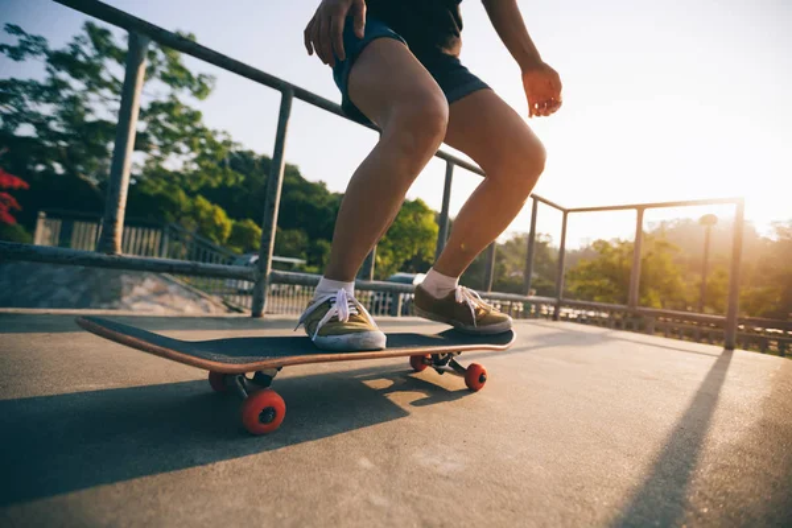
physical length of the metal handrail post seen at 272,205 ... 32.2 inches
width of the metal handrail post seen at 272,205 ... 1.9 inches
the sneaker seen at 462,312 aperture needed ... 3.7 inches
